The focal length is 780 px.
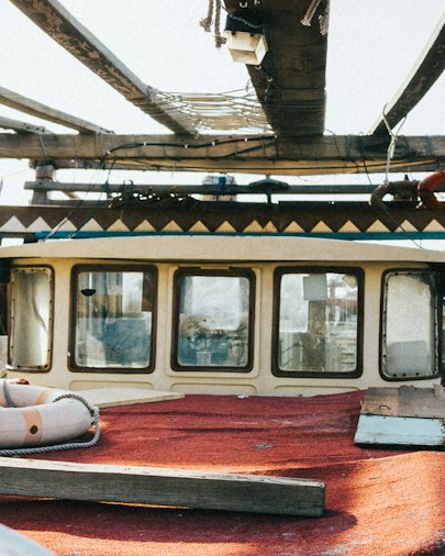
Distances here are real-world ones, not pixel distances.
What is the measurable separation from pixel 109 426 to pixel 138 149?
153 inches

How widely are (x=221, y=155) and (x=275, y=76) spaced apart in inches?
116

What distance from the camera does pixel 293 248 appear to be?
6162 millimetres

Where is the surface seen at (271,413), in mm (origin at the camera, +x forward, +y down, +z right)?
(5065, 876, 316)

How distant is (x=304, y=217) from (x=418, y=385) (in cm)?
193

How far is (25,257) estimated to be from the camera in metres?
6.45

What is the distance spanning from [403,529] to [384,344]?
13.4 ft

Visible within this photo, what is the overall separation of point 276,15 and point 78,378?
357cm

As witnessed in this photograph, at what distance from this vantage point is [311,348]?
634 cm

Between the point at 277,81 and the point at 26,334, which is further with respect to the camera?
the point at 26,334

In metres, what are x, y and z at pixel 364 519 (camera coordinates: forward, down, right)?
(2.52, 0.77, 0.45)

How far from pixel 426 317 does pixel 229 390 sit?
1.73 m

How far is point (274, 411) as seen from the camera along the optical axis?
516 cm

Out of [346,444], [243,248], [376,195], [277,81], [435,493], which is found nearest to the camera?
[435,493]

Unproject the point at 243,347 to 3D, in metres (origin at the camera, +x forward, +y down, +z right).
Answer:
(6.34, 0.57, 0.17)

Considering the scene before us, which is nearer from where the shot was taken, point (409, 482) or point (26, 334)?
point (409, 482)

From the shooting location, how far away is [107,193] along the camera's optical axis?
8.33 m

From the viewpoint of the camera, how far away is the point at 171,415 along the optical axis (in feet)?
16.6

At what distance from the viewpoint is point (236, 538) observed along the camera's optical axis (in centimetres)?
244

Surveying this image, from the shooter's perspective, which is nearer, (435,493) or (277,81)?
(435,493)

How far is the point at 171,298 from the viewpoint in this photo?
634cm

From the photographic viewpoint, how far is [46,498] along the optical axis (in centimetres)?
291

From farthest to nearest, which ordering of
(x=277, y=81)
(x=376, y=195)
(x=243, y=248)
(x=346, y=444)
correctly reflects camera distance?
(x=376, y=195) > (x=243, y=248) > (x=277, y=81) > (x=346, y=444)
